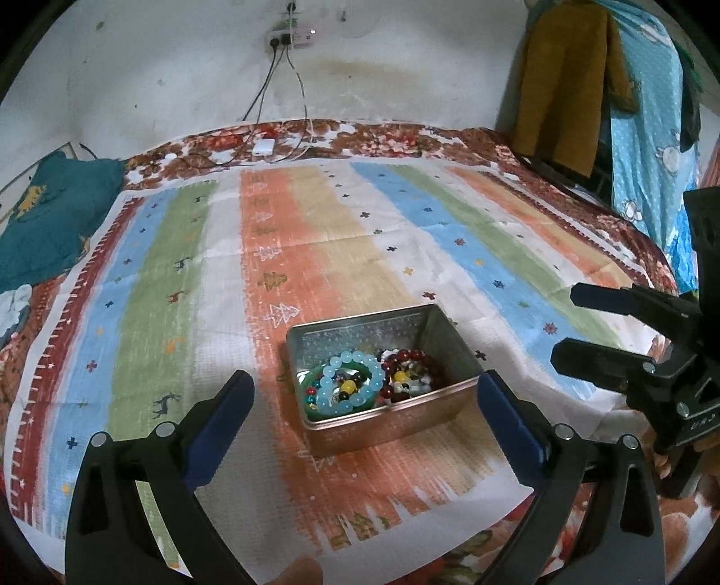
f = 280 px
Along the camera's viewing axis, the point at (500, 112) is 112.8 centimeters out.
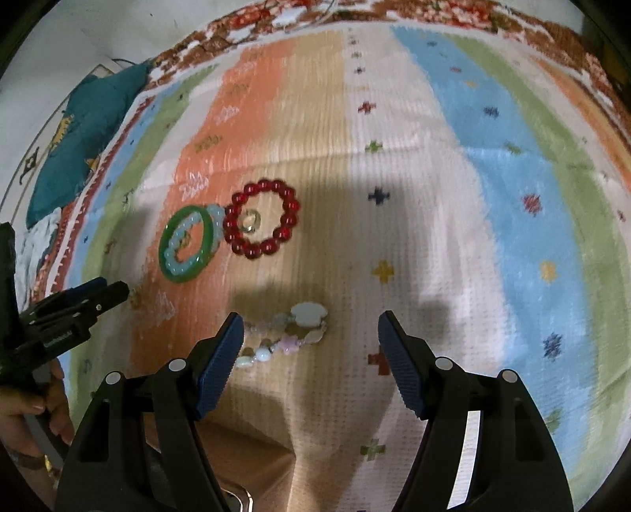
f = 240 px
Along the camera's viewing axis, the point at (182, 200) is 23.2 centimeters out.
